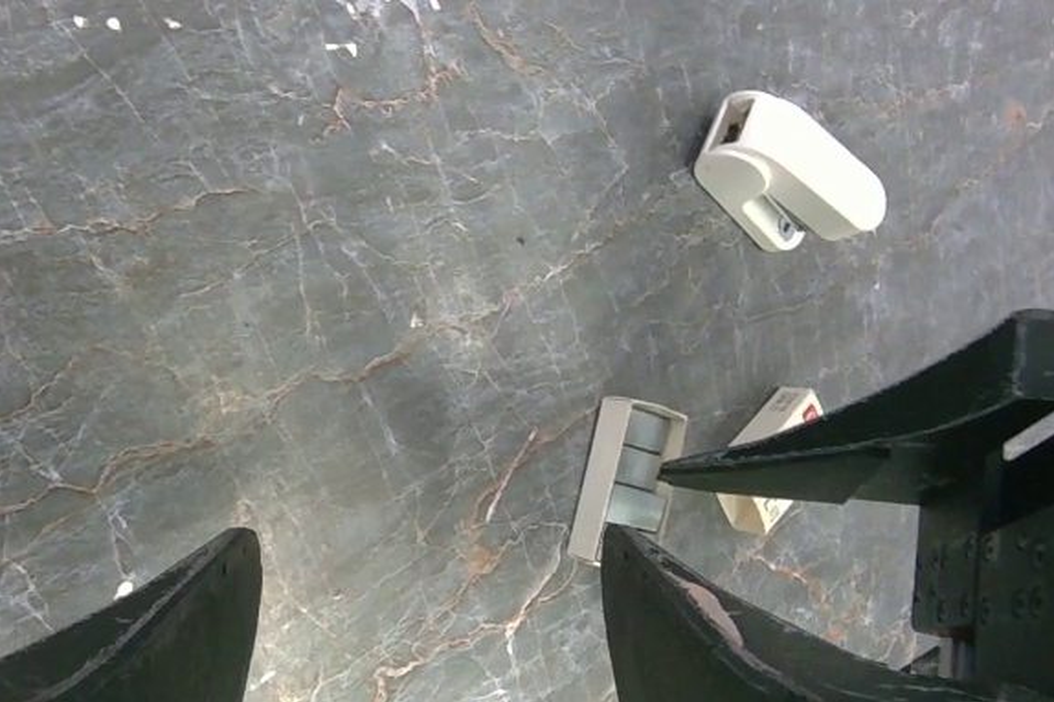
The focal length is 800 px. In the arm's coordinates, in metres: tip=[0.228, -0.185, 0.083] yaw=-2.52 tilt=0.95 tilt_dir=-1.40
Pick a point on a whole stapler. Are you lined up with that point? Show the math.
Whole stapler: pixel (786, 168)
Spot straight below the gripper: (281, 499)
Offset right in the image ≈ 0.163 m
Offset up in the image ≈ 0.102 m
Image right, in the arm's axes = (cos(yaw), sin(yaw)) = (cos(-2.52), sin(-2.52)) = (-0.813, -0.582)
Image up, in the arm's axes = (-sin(yaw), cos(yaw)) = (0.582, -0.813)
Move = offset right * image right + offset up * image up = 0.163 * (-0.813, -0.582) + 0.102 * (0.582, -0.813) = (-0.073, -0.178) m
Target = tip + move = (0.228, -0.185) + (-0.073, -0.178) = (0.155, -0.363) m
Distance to move = sqrt((-0.073)^2 + (-0.178)^2) = 0.192 m
Lined up (within 0.02 m)? 0.192 >= 0.02, so no
